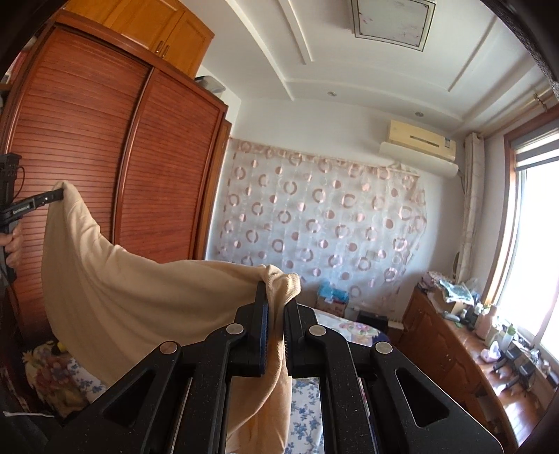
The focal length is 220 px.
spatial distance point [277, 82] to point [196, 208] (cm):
154
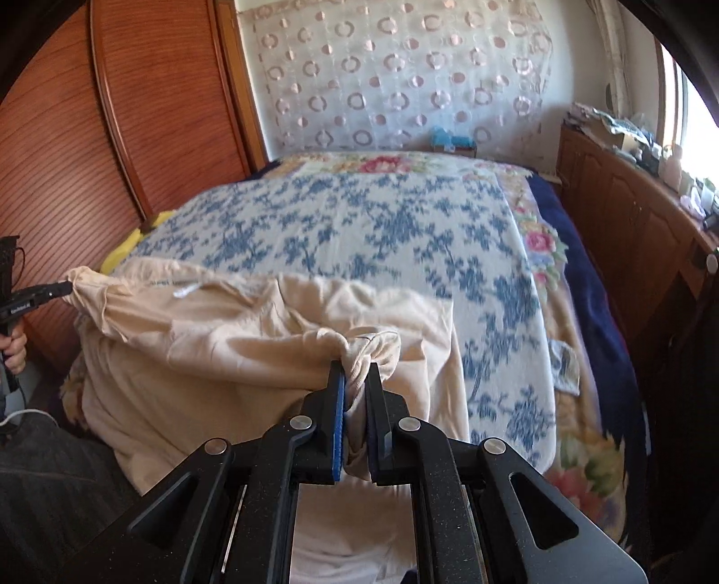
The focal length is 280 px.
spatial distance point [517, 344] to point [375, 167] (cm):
122
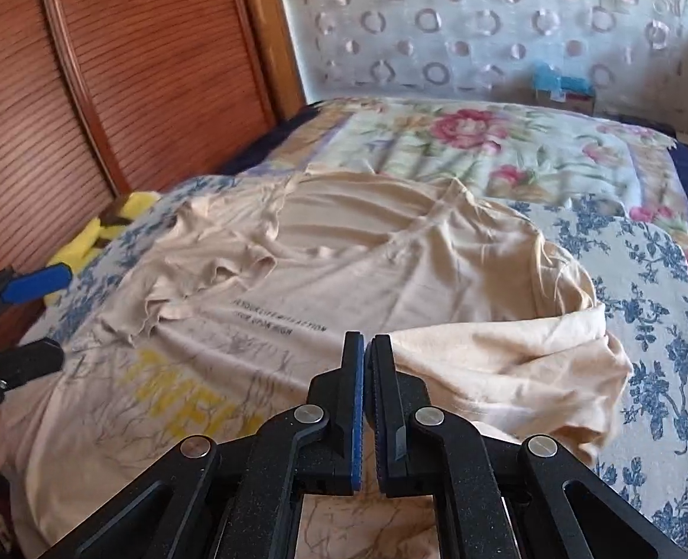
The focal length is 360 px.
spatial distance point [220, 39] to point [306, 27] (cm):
113
